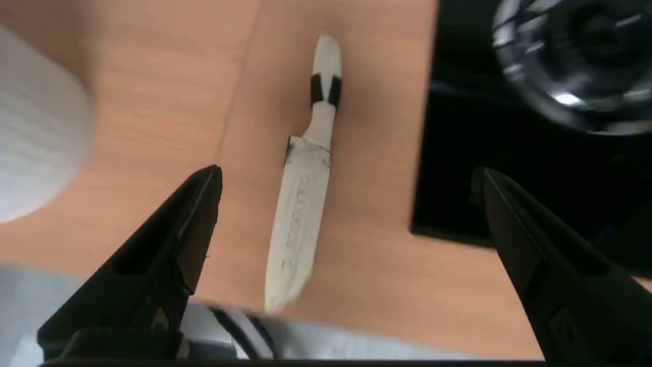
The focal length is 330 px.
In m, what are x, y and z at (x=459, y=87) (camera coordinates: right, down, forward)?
(0.149, -0.107, 0.367)

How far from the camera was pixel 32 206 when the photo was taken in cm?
29.0

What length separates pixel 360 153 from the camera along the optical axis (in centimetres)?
34.1

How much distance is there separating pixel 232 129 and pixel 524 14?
35.2cm

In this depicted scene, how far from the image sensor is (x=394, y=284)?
308 mm

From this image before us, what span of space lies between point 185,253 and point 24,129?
25.6 cm

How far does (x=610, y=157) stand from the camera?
353 millimetres

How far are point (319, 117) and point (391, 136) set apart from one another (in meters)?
0.08

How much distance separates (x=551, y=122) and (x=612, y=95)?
7.3 centimetres

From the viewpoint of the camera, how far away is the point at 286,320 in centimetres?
29.8

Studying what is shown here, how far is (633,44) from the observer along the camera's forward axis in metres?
0.36

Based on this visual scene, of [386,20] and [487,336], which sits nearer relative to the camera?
[487,336]

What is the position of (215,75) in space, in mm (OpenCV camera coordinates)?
(-118, -116, 358)

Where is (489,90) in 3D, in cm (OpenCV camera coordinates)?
(18.2, -10.4, 36.8)

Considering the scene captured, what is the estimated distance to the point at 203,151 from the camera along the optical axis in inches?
13.18

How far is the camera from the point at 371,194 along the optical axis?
0.33 meters

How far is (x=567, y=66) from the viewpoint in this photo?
363mm

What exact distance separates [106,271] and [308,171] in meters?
0.24

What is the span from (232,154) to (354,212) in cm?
13.4
